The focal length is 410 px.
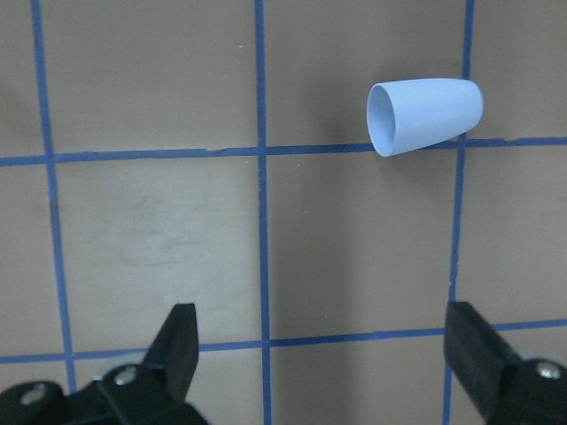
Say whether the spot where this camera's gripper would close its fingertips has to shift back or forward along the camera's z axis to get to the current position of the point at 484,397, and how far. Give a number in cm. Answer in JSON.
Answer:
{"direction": "back", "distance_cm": 4.5}

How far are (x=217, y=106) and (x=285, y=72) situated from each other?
0.283 feet

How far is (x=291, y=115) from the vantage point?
1.563ft

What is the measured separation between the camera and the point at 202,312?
19.95 inches

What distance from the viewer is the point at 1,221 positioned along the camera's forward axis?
0.471 m

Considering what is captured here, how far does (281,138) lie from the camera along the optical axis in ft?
1.573

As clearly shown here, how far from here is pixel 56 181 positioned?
0.469 meters

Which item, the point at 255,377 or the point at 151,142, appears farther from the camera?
the point at 255,377

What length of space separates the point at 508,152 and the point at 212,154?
0.357 metres

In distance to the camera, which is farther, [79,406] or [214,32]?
[214,32]

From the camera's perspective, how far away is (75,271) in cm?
48.6

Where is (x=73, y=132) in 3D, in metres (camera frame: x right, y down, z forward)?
(-0.243, -0.088, 0.461)

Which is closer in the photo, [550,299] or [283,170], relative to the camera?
[283,170]

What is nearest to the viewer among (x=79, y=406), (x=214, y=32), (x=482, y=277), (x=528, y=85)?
(x=79, y=406)

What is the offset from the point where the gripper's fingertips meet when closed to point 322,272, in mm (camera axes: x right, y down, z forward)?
(27, 37, 350)

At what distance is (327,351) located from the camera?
0.528 m

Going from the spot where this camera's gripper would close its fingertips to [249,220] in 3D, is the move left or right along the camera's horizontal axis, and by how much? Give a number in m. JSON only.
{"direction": "left", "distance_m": 0.060}

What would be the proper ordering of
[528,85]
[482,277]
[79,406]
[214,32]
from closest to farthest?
[79,406], [214,32], [528,85], [482,277]

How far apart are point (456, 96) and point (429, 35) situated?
0.096 meters

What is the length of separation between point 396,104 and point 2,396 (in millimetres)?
389

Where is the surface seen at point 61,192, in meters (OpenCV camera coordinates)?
(-0.261, -0.021, 0.471)

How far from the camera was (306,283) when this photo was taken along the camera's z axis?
1.676 feet

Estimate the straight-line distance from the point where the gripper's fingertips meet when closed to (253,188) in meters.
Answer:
0.338

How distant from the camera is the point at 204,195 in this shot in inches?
19.03

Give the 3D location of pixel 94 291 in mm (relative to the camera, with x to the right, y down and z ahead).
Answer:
(-233, 96, 492)

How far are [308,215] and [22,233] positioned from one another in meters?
0.331

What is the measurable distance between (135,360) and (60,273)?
43.6cm
